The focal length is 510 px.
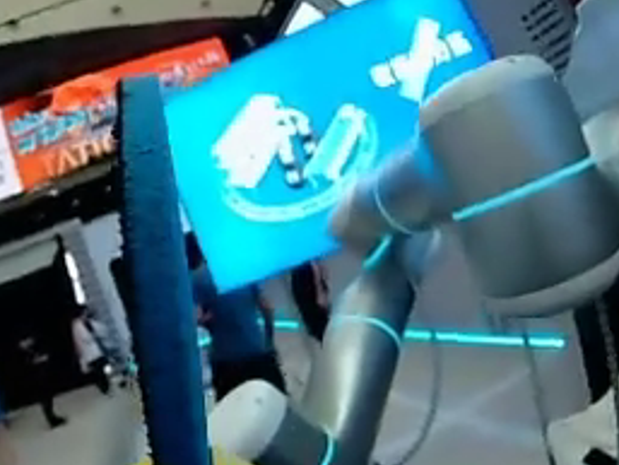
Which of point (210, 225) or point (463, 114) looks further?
point (210, 225)

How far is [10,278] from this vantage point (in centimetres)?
603.7

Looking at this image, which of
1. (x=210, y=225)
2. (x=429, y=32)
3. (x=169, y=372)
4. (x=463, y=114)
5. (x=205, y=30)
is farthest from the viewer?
(x=205, y=30)

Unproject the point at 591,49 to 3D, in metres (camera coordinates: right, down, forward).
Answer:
(0.320, -0.198, 0.476)

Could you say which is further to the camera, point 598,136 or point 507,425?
point 507,425

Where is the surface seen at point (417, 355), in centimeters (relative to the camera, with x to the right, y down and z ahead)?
(94.1, 101.5, 417.0)

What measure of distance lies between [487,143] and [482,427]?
257.3 centimetres

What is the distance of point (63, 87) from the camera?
601.2 centimetres

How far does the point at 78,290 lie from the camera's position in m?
6.392

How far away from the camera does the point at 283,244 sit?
59.21 inches

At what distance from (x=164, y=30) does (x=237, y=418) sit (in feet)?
22.791

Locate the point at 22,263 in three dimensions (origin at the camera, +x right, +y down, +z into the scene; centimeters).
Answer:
(-386.9, 41.3, 614.2)

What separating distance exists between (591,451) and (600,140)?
123.1 centimetres

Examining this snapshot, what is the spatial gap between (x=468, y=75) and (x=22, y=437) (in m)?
6.977

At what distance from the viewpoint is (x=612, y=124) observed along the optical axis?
0.386 metres

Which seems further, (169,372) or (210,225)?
(210,225)

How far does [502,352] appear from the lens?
3.466 meters

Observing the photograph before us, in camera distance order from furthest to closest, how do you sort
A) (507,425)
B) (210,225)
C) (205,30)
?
(205,30) → (507,425) → (210,225)

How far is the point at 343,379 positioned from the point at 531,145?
1.174ft

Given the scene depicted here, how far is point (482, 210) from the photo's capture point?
335 mm

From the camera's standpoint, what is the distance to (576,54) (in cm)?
49.7

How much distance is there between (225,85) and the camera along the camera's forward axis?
150.0cm

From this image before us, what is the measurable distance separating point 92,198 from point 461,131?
275.18 inches
